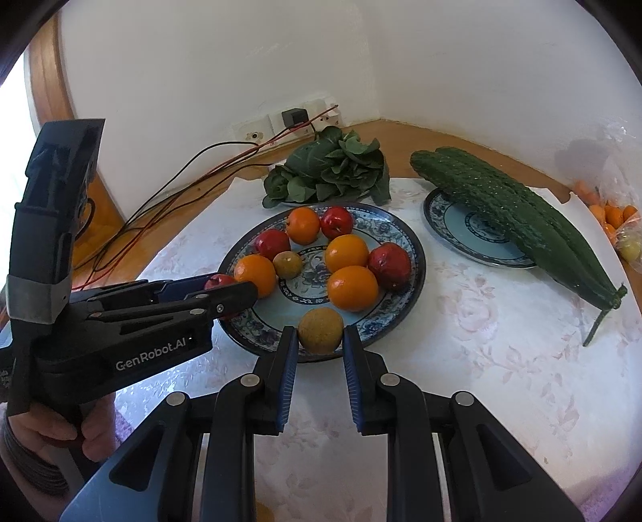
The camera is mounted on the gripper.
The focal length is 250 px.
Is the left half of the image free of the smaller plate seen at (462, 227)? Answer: yes
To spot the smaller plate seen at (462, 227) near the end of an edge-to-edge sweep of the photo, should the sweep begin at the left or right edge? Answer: left
